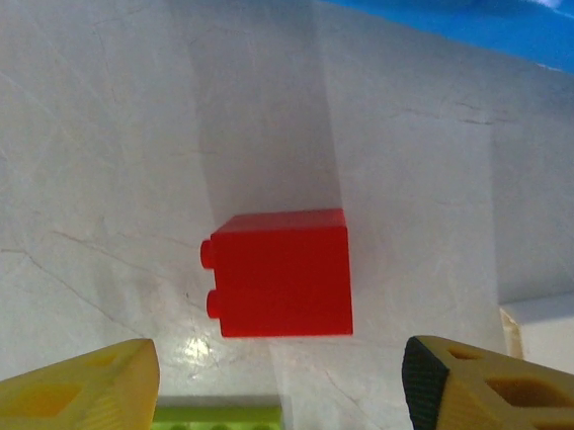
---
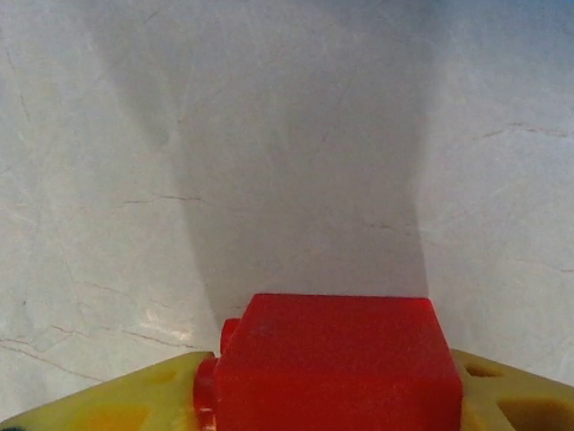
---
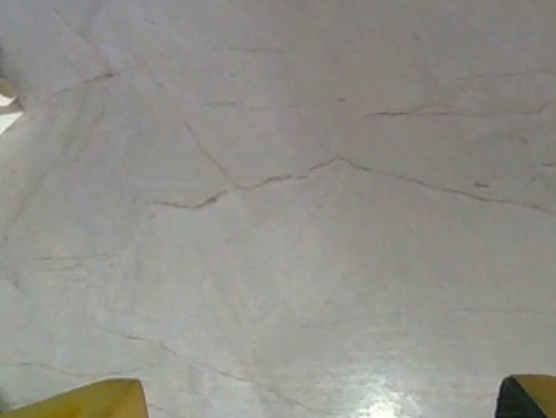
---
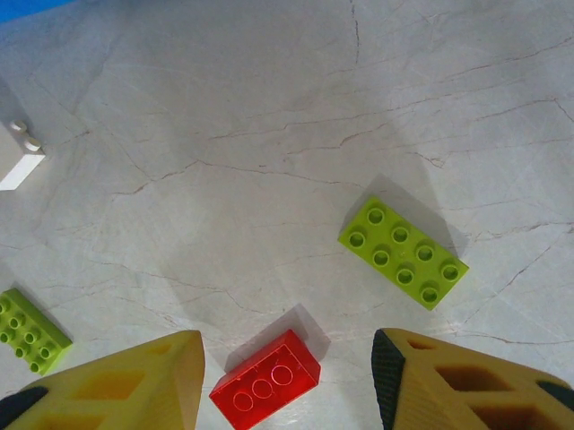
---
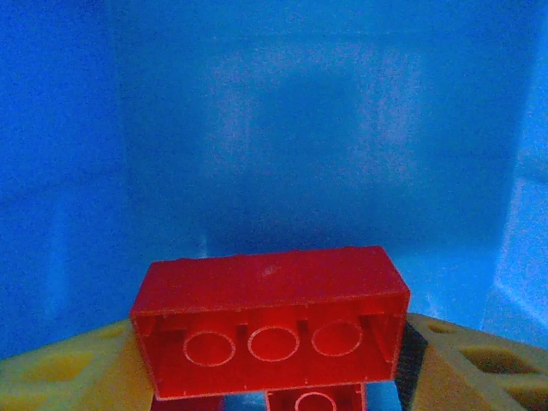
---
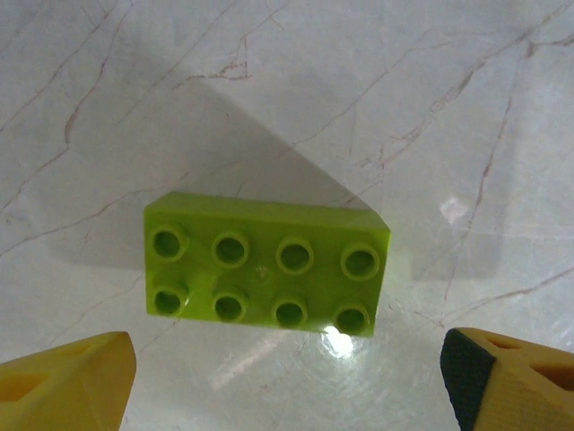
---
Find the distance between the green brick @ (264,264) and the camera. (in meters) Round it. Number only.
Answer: 0.09
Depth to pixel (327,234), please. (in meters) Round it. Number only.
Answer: 0.09
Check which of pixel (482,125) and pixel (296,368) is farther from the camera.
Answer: pixel (296,368)
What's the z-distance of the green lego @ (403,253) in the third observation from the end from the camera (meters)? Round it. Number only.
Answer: 0.19
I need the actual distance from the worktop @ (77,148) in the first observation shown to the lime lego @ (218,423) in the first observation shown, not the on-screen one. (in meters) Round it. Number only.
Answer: 0.12
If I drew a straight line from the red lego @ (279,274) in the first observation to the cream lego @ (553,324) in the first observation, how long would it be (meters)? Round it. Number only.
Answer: 0.08
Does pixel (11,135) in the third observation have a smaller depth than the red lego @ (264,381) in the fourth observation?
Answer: nope
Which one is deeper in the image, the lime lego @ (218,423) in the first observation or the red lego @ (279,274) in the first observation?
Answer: lime lego
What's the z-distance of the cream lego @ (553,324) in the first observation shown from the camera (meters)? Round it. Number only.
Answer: 0.12
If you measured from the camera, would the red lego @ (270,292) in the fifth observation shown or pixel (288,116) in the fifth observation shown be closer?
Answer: red lego @ (270,292) in the fifth observation shown
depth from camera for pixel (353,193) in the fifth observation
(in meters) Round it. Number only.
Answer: 0.11
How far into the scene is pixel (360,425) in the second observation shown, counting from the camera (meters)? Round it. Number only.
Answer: 0.07
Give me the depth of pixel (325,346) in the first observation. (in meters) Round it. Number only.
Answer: 0.15
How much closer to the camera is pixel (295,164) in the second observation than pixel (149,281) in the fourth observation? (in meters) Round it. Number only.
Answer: 0.15
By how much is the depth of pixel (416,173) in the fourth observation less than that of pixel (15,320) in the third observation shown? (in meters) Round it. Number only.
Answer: 0.07
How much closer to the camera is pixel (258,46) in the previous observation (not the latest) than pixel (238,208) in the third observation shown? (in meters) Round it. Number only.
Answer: 0.13
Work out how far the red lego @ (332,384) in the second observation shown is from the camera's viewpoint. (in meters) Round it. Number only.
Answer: 0.07
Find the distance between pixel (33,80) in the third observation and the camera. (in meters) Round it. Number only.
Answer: 0.25
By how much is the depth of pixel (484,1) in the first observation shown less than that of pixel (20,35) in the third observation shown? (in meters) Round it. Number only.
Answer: 0.17
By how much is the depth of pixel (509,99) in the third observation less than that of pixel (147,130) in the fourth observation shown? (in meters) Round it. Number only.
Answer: 0.04
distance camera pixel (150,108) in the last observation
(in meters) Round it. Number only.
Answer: 0.10
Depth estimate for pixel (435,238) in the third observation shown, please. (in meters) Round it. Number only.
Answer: 0.21
